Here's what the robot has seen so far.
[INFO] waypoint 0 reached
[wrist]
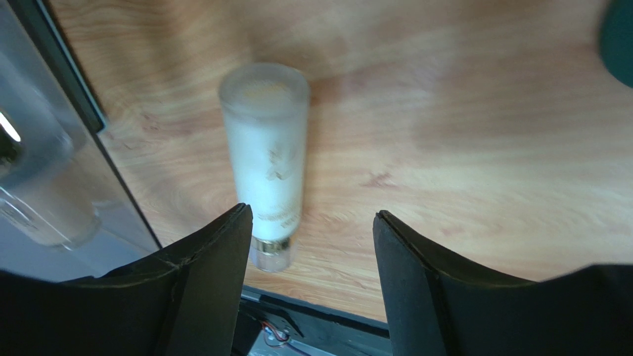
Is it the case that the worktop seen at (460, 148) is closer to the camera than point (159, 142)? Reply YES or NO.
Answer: YES
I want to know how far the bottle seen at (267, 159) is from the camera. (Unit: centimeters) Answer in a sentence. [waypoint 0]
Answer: The camera sees the bottle seen at (267, 159) at a depth of 16.3 centimetres.
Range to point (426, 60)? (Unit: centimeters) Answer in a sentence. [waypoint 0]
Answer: The camera is separated from point (426, 60) by 13.0 centimetres.
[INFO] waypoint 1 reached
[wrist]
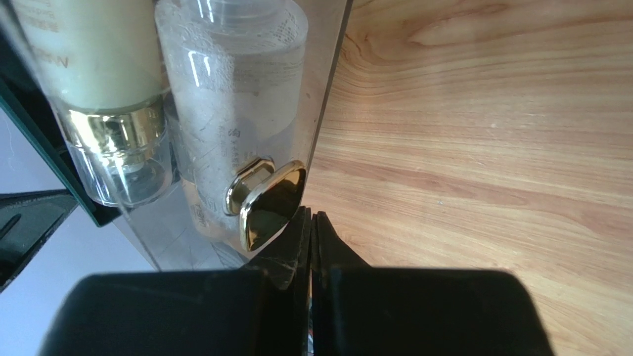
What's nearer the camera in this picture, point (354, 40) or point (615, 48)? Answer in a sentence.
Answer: Of point (354, 40) and point (615, 48), nearest the camera position is point (615, 48).
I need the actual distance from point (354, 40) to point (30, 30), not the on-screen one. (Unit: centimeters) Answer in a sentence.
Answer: The Euclidean distance from point (354, 40) to point (30, 30) measures 15.1 centimetres.
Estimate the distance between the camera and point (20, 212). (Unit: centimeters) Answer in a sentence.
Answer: Point (20, 212) is at a depth of 22.3 centimetres.
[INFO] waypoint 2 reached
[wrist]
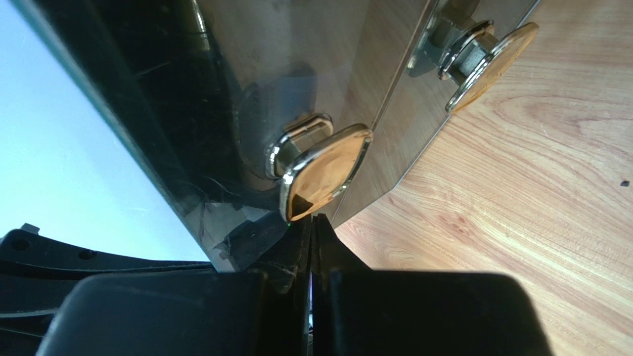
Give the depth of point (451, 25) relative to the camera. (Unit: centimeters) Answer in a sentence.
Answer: The z-distance from the camera to point (451, 25) is 10.6 centimetres.
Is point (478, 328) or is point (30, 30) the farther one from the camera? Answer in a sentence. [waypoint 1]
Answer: Between point (478, 328) and point (30, 30), the one lying at greater depth is point (30, 30).
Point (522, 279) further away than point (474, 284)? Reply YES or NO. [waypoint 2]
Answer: YES
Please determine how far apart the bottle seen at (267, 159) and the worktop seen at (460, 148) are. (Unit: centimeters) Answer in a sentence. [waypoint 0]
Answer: The estimated distance from the worktop seen at (460, 148) to the bottle seen at (267, 159) is 9.5 centimetres.
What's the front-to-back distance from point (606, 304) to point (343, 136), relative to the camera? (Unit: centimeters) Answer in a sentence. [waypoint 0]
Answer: Depth-wise, point (343, 136) exceeds point (606, 304) by 14.7 centimetres.
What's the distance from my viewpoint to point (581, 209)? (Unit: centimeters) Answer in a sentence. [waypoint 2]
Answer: The picture puts point (581, 209) at a depth of 15.7 centimetres.
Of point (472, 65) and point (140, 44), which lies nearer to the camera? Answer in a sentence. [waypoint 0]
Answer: Between point (472, 65) and point (140, 44), the one more in the foreground is point (472, 65).
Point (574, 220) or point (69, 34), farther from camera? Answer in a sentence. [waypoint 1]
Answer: Between point (574, 220) and point (69, 34), the greater distance from the camera belongs to point (574, 220).
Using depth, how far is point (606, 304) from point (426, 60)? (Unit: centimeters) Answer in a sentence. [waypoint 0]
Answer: The real-world distance between point (606, 304) and point (426, 60) is approximately 11.6 centimetres.
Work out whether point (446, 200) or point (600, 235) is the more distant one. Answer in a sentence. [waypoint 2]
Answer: Between point (446, 200) and point (600, 235), the one lying at greater depth is point (446, 200).
